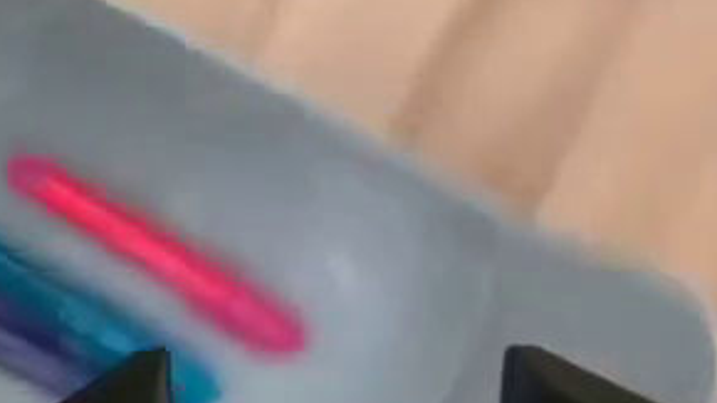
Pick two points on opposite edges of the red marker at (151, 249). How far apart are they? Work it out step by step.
Physical size ≈ 8.7 cm
Opposite edges: (16, 159), (300, 348)
Size in pixels = sqrt((300 - 16)^2 + (348 - 159)^2) = 341 px
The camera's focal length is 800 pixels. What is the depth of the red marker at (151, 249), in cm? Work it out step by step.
Depth = focal length * physical size / size in pixels = 800 * 8.7 / 341 = 20.4 cm
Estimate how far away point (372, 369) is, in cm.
22.8
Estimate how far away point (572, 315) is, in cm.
20.2
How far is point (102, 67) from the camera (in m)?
0.195
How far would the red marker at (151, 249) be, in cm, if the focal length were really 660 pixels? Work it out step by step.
Depth = focal length * physical size / size in pixels = 660 * 8.7 / 341 = 16.8 cm
